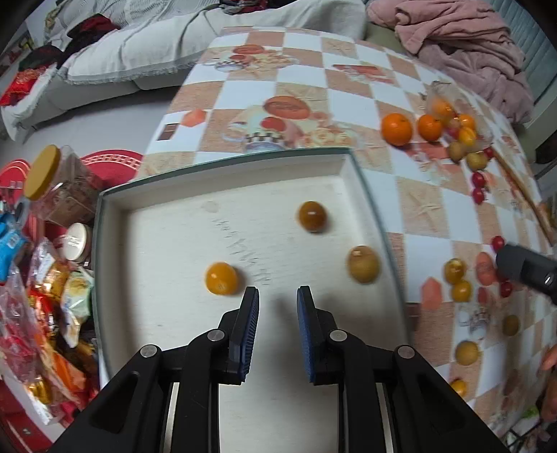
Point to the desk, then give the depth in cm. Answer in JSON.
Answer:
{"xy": [402, 213], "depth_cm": 19.0}

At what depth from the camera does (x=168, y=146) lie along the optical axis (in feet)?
0.66

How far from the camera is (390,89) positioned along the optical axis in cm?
26.6

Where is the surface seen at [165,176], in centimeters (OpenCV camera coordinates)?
(-8.5, -3.8, 15.1)

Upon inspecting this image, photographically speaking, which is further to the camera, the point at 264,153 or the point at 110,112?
the point at 110,112

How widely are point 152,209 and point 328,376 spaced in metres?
0.18

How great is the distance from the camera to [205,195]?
0.587ft

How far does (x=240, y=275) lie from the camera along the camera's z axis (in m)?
0.16

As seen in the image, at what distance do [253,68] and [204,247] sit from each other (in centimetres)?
25.9

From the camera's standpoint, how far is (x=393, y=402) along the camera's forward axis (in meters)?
0.05

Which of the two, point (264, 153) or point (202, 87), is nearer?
point (264, 153)

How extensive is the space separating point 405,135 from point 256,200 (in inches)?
6.81

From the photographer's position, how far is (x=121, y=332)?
5.05 inches

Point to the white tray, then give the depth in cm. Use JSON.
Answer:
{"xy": [114, 278], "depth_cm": 14.0}

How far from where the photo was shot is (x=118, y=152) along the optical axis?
0.43 metres

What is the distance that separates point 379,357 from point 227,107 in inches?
10.29

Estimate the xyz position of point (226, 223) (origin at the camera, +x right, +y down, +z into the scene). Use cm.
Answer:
(-4.1, -0.2, 17.1)

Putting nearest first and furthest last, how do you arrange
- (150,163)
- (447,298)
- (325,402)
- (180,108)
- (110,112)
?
(325,402) → (447,298) → (150,163) → (180,108) → (110,112)

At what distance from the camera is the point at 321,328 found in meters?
0.09
